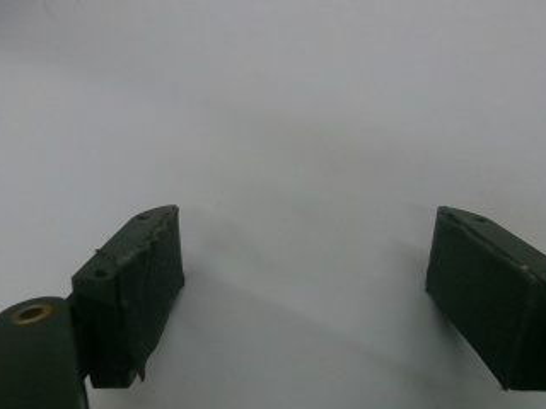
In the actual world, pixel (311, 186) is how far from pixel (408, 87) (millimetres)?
It comes to 60 mm.
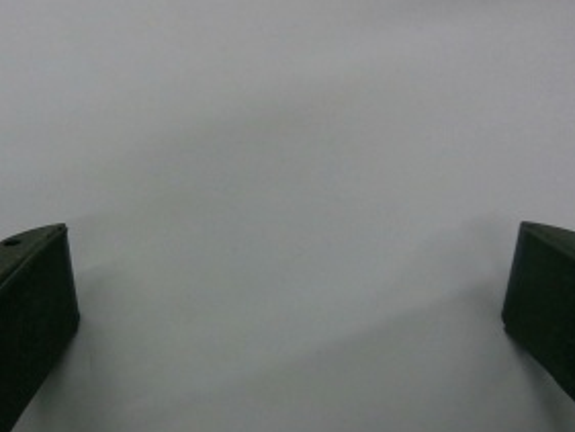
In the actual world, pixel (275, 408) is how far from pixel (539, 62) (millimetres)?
It comes to 122 mm.
